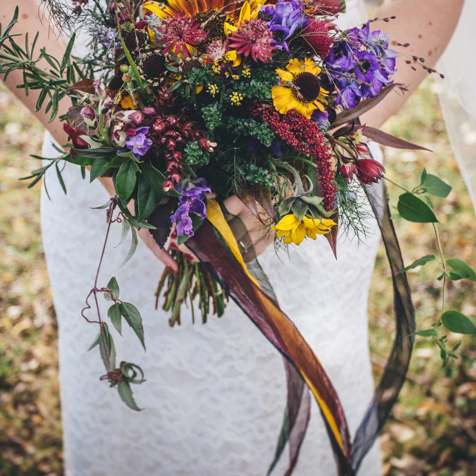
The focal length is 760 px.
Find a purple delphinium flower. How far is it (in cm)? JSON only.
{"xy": [360, 66], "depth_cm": 91.8}
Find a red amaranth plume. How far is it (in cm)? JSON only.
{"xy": [303, 145], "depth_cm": 87.3}
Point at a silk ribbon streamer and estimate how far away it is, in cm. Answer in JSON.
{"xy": [317, 382], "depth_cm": 115.7}
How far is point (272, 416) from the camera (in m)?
1.46
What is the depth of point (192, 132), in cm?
90.3
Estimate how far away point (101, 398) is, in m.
1.45
